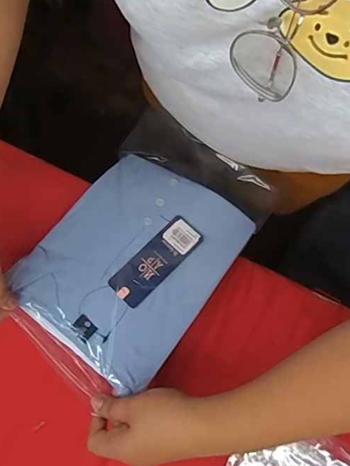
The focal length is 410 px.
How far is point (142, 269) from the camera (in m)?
0.496
